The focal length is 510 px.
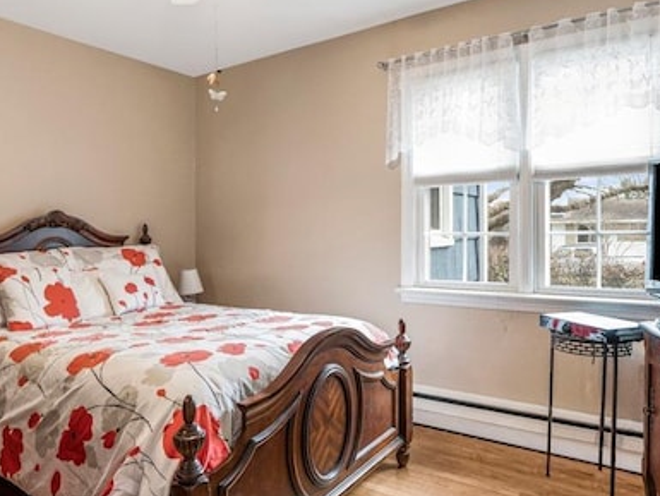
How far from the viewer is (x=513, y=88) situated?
2926 millimetres

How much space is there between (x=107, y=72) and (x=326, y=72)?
5.37ft

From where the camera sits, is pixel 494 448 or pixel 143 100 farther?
pixel 143 100

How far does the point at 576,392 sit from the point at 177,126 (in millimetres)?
3441

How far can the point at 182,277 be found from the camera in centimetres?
393

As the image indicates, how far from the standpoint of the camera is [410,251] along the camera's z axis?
131 inches

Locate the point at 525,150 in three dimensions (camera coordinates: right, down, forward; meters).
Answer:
(1.09, -0.55, 2.94)

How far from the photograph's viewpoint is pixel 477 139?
3031 millimetres

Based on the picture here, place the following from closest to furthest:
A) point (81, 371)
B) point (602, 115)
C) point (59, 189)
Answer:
point (81, 371) → point (602, 115) → point (59, 189)

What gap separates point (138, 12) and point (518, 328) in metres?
2.96

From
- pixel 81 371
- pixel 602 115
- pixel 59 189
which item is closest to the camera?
pixel 81 371

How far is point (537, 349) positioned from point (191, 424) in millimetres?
2158

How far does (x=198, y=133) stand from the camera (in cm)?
433

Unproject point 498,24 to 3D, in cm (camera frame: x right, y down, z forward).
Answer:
(96, -130, 300)

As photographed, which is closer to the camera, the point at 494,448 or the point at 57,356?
the point at 57,356

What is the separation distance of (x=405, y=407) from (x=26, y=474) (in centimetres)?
177

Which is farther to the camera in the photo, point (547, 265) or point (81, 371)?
point (547, 265)

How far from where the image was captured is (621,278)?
9.20ft

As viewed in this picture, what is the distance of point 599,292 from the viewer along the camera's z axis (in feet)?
9.27

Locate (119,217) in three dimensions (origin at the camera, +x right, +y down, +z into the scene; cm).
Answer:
(-163, -24, 374)

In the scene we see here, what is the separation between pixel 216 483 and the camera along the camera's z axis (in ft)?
5.12

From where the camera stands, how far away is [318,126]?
3649 mm

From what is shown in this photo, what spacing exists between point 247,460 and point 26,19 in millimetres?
3058
